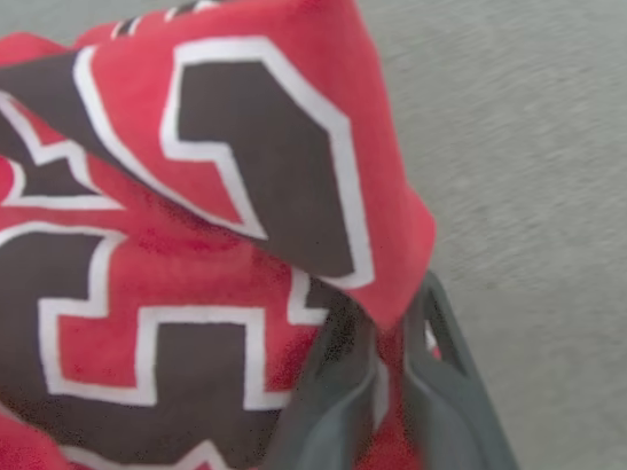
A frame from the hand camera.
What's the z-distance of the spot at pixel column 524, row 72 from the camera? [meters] Depth: 0.174 meters.
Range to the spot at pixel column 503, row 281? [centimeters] Close to 16.1 centimeters.
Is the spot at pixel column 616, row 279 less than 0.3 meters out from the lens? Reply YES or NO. YES
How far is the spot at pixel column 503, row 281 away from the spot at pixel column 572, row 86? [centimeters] 6.8 centimeters
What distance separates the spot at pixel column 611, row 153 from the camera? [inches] I'd estimate 6.5 inches.
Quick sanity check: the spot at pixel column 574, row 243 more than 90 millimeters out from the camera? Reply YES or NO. YES
